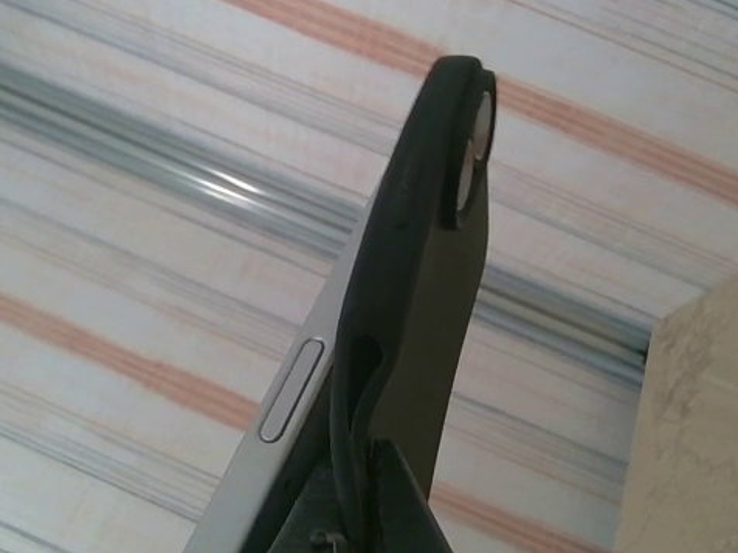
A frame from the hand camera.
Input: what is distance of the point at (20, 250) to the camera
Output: Estimated at 71.8 cm.
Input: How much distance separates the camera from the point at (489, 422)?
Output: That's 71.8 cm.
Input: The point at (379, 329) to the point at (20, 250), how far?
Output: I get 75.4 cm.
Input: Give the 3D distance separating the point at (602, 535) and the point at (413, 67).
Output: approx 54.2 cm
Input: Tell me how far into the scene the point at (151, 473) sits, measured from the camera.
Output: 64.3 cm.
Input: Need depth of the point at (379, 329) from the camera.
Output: Estimated at 9.2 cm.
